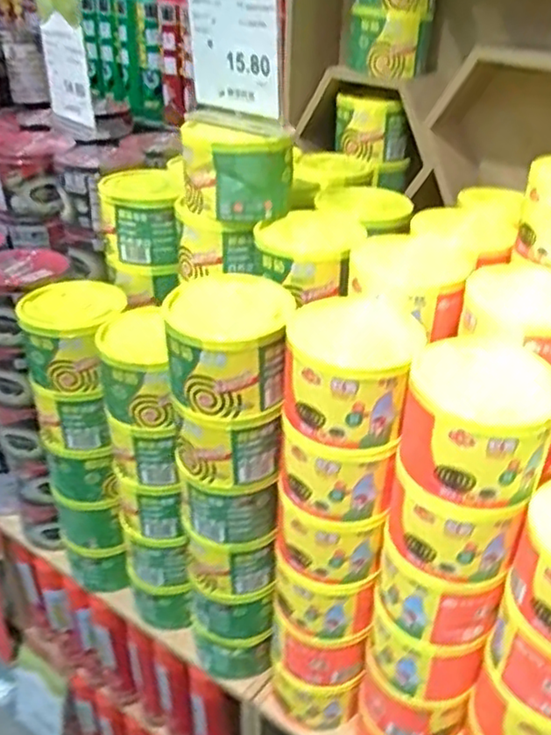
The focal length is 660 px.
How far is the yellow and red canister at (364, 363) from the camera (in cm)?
69.2
